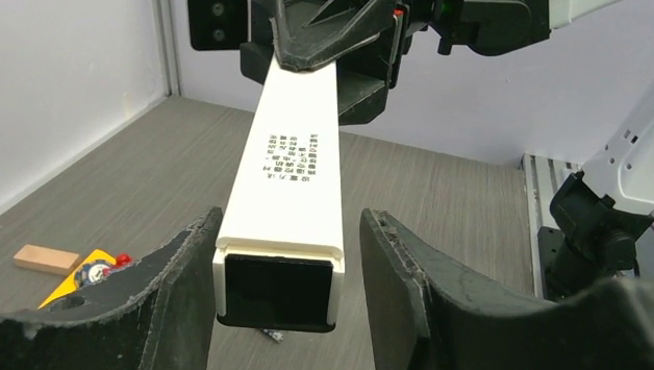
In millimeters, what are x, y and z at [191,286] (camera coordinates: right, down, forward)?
(-28, 21, 94)

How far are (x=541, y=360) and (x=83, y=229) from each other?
654 mm

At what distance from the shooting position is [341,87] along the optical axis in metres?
0.229

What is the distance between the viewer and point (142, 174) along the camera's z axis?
0.705 metres

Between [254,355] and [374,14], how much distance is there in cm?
37.8

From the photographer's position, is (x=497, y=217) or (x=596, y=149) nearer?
(x=497, y=217)

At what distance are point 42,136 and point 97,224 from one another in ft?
0.658

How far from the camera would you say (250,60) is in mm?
282

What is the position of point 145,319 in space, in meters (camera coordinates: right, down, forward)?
(-0.027, 0.020, 0.067)

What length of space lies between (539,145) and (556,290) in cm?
33.8

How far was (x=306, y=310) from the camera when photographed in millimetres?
106

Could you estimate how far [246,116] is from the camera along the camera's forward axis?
882 mm

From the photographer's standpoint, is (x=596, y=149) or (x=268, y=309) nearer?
(x=268, y=309)

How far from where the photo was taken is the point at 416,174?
0.758m

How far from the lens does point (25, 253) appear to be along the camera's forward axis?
0.538m

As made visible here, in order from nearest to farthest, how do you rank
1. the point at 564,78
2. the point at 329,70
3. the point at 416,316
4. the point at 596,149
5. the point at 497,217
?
1. the point at 416,316
2. the point at 329,70
3. the point at 497,217
4. the point at 564,78
5. the point at 596,149

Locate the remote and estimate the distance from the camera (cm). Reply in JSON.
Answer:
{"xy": [288, 161], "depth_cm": 13.1}

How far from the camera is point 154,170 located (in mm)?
717
